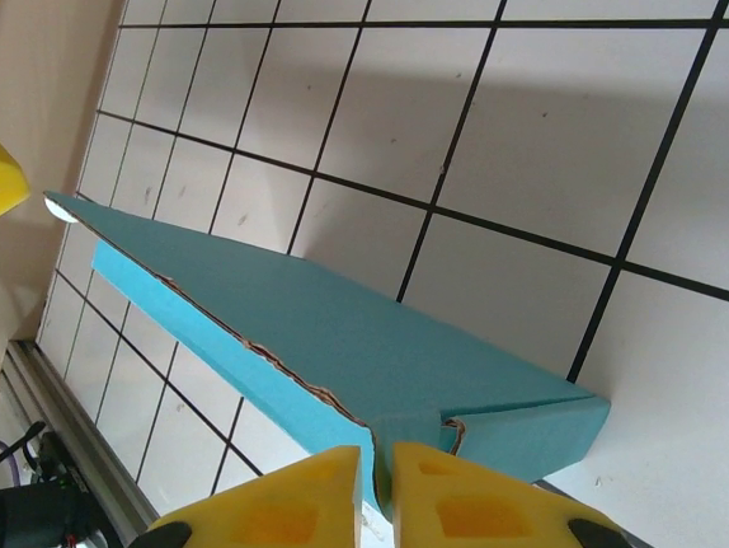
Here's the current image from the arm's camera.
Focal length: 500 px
### So how far away from us is pixel [69, 338] in this picture? (Unit: centimetres) A rough figure will do. Number only.
57

### Which is nearer in depth, pixel [287, 519] or pixel [100, 279]?
pixel [287, 519]

### Of the two, pixel [46, 318] and pixel [238, 441], which one is farther back?
pixel [46, 318]

### If I drew a straight line from pixel [287, 519] to pixel [238, 441], how long would it be? (Unit: centimetres) A rough figure will do. Number only.
31

